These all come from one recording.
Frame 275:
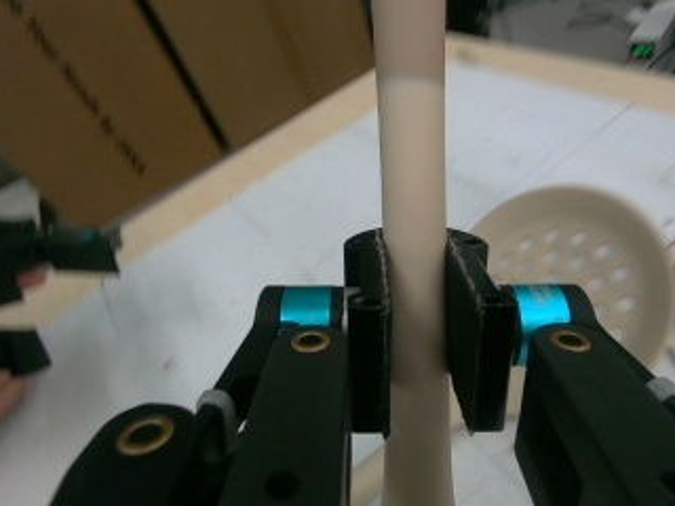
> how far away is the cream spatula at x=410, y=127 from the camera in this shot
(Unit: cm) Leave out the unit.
8.5
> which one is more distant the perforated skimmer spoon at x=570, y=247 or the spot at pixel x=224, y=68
spot at pixel x=224, y=68
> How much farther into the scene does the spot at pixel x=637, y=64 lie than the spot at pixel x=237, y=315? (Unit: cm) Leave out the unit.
102.4
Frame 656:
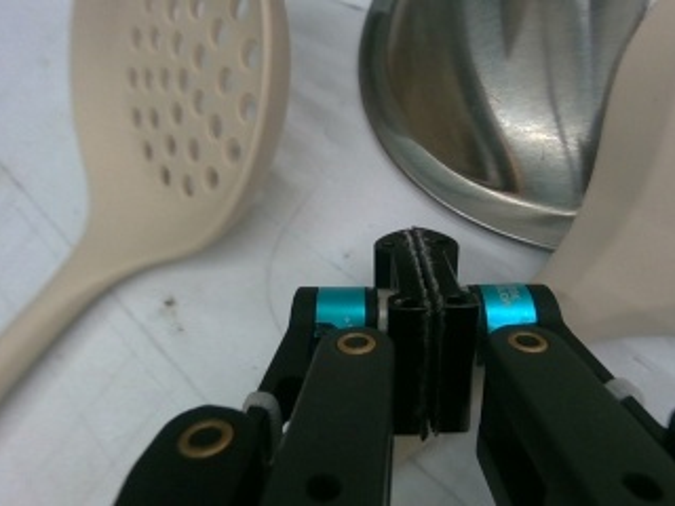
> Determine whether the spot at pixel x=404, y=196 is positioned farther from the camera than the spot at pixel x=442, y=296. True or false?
true
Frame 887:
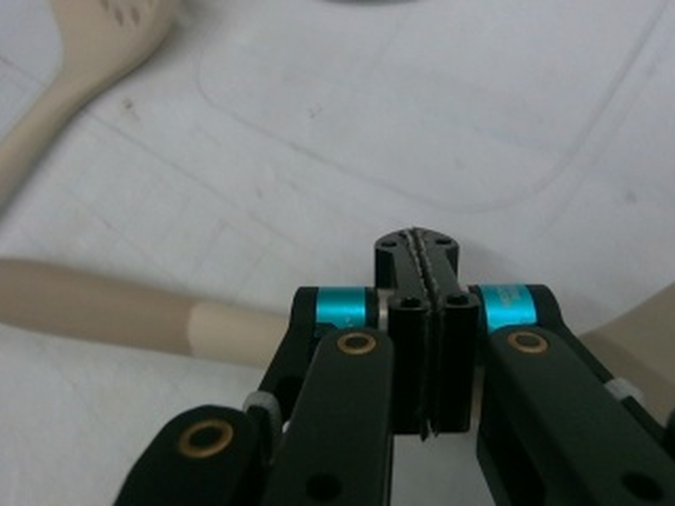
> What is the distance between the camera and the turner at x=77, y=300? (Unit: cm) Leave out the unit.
14.3
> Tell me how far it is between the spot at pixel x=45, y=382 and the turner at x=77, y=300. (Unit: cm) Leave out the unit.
3.7
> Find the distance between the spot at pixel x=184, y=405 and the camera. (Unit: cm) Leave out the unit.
13.0
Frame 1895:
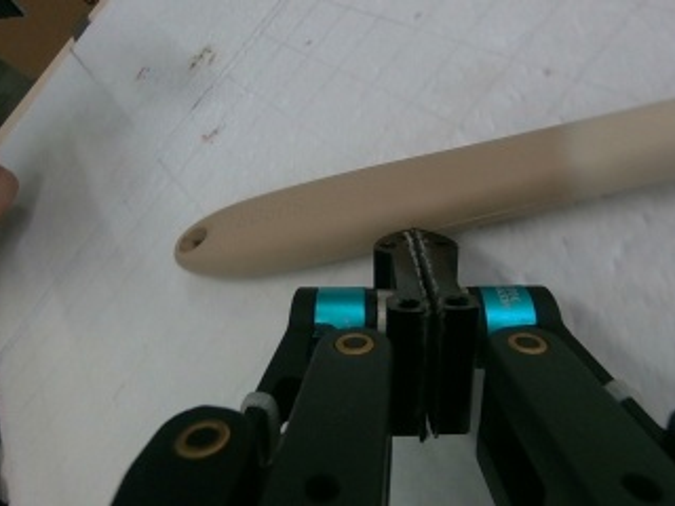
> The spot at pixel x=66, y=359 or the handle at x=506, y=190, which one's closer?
handle at x=506, y=190
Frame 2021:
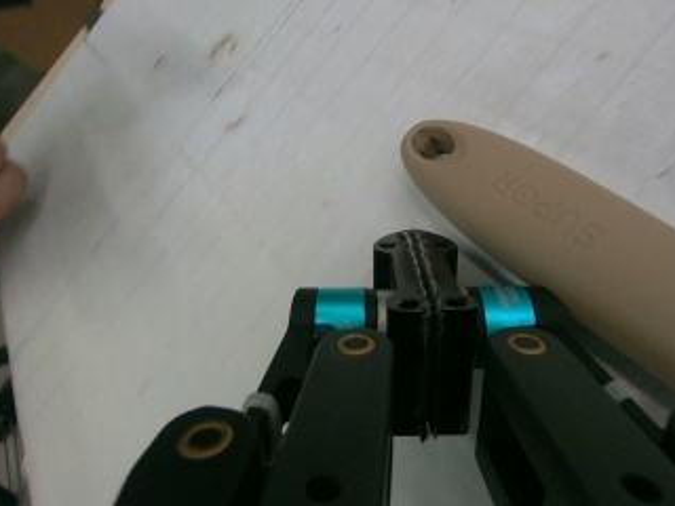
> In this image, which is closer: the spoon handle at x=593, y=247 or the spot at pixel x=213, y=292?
spoon handle at x=593, y=247
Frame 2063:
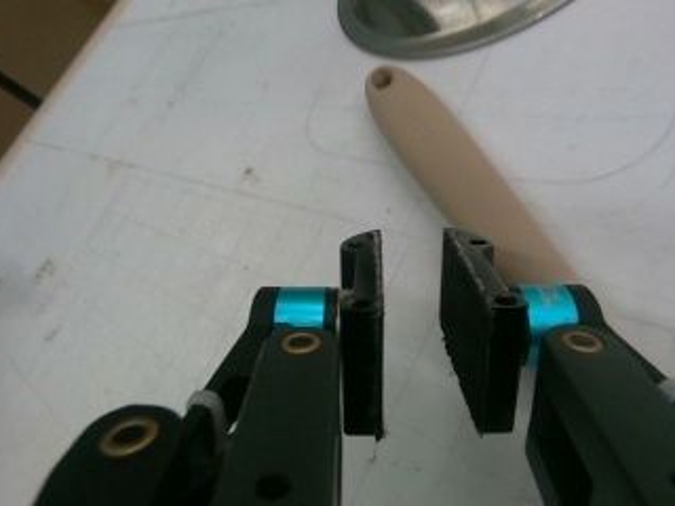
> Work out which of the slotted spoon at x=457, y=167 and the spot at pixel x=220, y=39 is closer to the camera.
slotted spoon at x=457, y=167
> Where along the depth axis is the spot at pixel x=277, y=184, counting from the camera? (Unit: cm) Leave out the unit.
19.8
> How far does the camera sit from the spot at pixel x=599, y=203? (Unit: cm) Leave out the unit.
12.0
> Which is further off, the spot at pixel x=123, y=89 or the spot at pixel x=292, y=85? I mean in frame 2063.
spot at pixel x=123, y=89
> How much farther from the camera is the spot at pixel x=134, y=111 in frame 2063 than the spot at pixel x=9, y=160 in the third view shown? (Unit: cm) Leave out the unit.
12.7
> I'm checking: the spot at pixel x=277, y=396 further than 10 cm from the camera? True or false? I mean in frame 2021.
false
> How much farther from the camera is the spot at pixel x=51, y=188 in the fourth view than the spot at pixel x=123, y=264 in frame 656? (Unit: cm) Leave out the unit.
11.9
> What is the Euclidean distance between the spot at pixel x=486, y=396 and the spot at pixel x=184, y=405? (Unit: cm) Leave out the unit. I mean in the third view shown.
9.1
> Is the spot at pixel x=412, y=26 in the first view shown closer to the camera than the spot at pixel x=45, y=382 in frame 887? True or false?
true
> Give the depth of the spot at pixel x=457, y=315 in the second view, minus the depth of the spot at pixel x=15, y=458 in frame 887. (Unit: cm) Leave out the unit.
-7.9
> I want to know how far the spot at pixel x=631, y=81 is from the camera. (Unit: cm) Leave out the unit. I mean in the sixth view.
13.0
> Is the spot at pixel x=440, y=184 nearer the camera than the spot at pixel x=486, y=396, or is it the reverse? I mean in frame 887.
spot at pixel x=486, y=396
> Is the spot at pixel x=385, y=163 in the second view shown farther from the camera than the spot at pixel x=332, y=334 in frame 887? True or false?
true
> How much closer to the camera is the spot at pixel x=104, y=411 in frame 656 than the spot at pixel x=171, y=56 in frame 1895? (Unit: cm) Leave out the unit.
10.5
